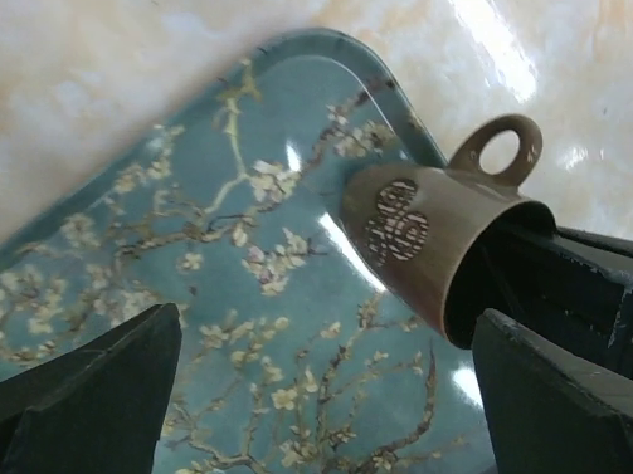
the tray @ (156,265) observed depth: 29.0 cm
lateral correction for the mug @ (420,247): Right
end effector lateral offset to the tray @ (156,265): Left: 8.8 cm
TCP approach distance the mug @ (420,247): 6.2 cm
